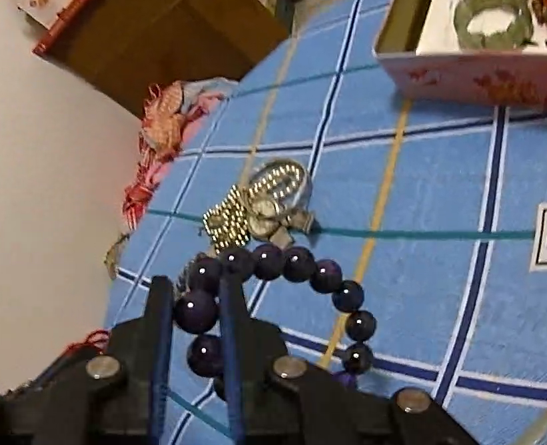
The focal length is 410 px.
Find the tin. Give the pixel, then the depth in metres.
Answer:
(516,63), 0.187 metres

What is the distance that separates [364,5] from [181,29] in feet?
3.058

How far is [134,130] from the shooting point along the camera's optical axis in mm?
1496

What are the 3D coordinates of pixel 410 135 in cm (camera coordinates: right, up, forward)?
(10.0, 6.0, 27.8)

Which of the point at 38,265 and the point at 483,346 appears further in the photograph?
the point at 38,265

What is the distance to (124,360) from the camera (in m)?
0.087

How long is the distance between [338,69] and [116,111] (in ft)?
4.260

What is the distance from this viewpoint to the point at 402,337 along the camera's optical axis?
216 mm

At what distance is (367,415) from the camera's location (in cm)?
7.3

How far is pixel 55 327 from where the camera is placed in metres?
1.100

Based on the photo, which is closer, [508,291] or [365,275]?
[508,291]

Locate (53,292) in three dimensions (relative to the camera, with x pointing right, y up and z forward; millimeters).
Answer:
(-665, -230, 1119)

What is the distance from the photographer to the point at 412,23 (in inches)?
11.51

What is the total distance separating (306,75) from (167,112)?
3.102 feet

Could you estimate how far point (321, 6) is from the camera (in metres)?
1.671

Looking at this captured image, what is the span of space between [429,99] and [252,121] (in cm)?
19.5

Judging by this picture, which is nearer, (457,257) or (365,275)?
(457,257)

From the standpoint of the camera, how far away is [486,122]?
0.775 ft
